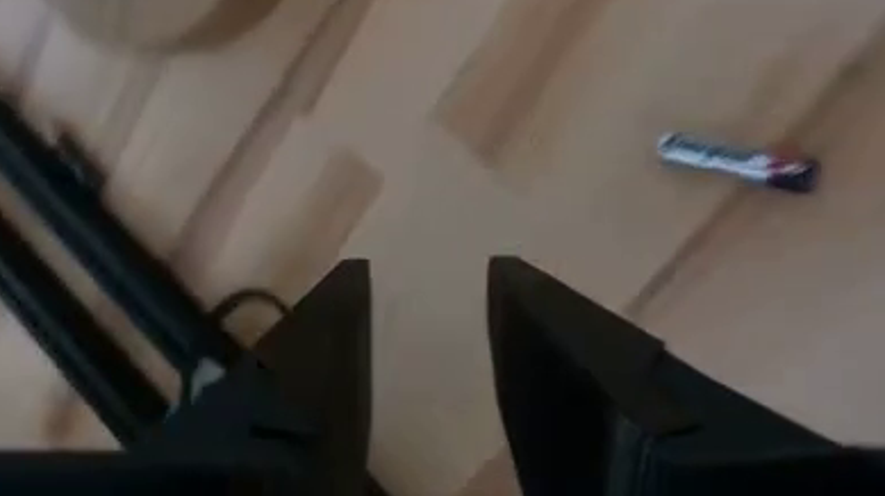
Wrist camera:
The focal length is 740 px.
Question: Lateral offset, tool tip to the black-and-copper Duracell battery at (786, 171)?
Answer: 11.6 centimetres to the right.

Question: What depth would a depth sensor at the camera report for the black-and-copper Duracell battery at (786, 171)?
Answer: The depth is 21.3 centimetres.

